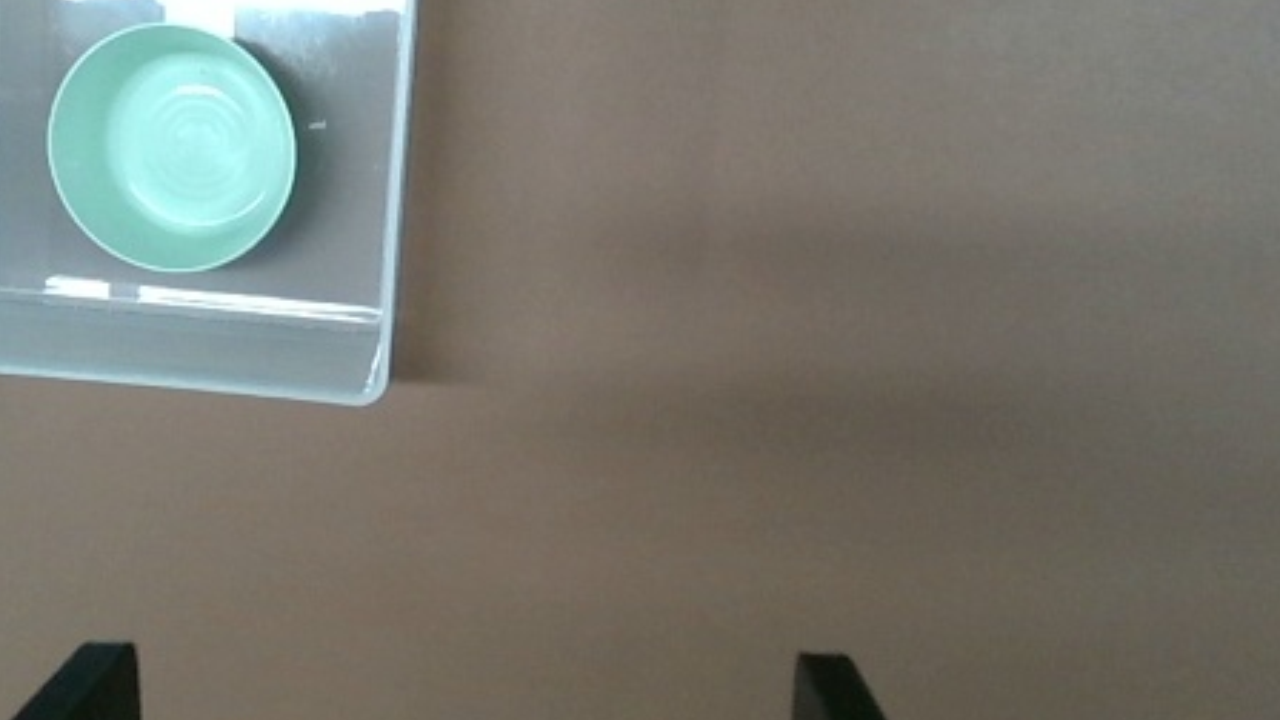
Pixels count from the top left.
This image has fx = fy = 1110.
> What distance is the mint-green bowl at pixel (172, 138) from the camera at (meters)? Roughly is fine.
0.58 m
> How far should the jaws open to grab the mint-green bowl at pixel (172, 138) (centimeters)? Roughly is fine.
12 cm
